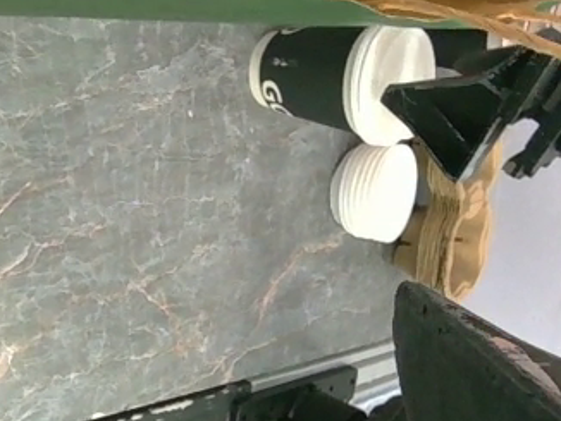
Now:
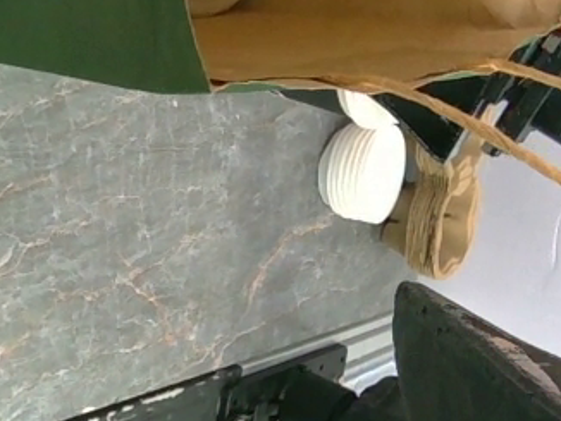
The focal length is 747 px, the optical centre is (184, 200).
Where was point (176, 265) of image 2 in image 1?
[188, 275]
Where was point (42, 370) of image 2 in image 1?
[53, 372]
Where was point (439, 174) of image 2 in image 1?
[451, 196]
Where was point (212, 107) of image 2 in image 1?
[226, 119]
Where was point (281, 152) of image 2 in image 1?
[294, 168]
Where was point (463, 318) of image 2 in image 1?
on the gripper
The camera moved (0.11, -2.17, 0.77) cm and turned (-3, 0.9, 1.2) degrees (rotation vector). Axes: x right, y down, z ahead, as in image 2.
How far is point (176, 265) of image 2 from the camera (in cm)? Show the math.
Same point in image 1: (188, 275)
Lens distortion: small
With the camera's turn undone = (188, 275) rotated by (3, -0.9, -1.2) degrees = (177, 236)
Shift in y = 236 − 265 = -29 px
Pixels from centre = 236 − 200 = 36 px
Depth = (focal length × move down − pixels from centre × move ahead) / shift = (747 × (-2.17) − 36 × 0.77) / (-29) = (-1620.99 − 27.72) / (-29) = -1648.71 / (-29) = 56.9 cm
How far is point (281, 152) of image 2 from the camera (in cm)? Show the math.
Same point in image 1: (294, 168)
Lens distortion: small
With the camera's turn undone = (294, 168) rotated by (3, -0.9, -1.2) degrees = (281, 127)
Shift in y = 127 − 152 = -25 px
Pixels from centre = 127 − 200 = -73 px
Depth = (focal length × move down − pixels from centre × move ahead) / shift = (747 × (-2.17) − (-73) × 0.77) / (-25) = (-1620.99 − (-56.21)) / (-25) = -1564.78 / (-25) = 62.6 cm
